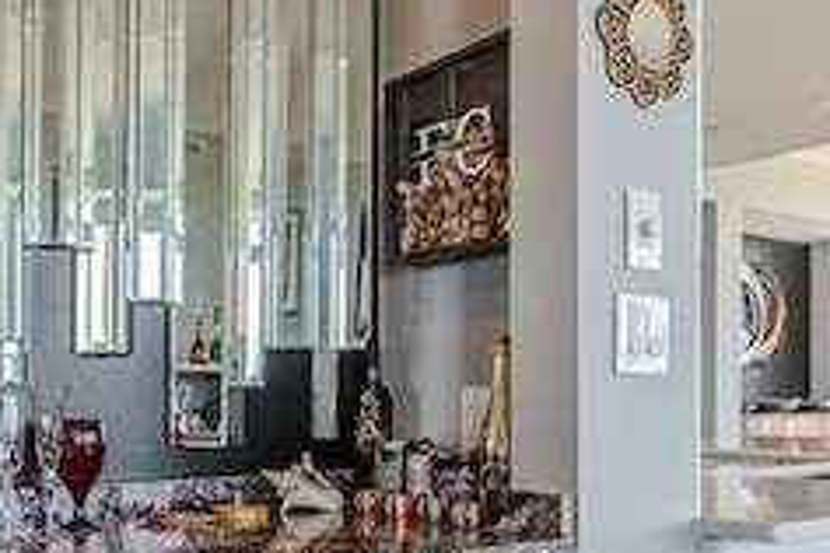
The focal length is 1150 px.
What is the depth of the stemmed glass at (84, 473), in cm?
201.6
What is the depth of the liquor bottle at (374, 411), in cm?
245.1
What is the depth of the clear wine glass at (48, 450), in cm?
204.1
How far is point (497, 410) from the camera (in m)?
2.12
